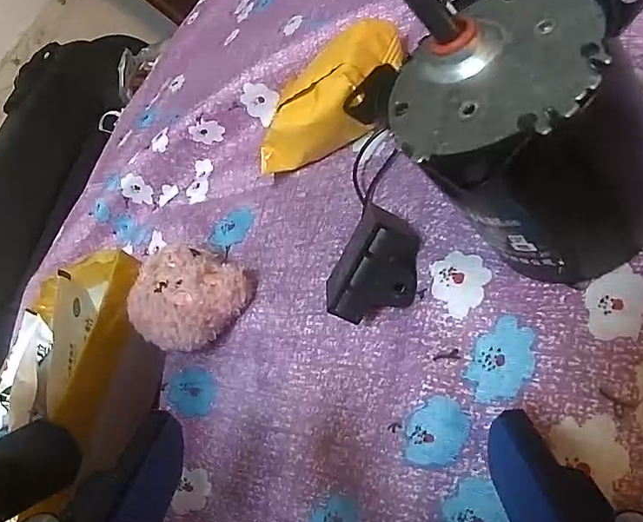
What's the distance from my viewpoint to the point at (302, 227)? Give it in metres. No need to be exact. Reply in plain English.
The z-distance from the camera to the point at (302, 227) is 0.22 m.

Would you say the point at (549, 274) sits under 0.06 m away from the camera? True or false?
False.

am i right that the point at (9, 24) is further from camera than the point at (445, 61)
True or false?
True.

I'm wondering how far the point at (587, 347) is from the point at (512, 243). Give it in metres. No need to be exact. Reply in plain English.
The 3D distance between the point at (512, 243) and the point at (587, 347) comes to 0.03 m.

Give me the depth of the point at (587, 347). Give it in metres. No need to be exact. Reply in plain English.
The point at (587, 347) lies at roughly 0.12 m from the camera.

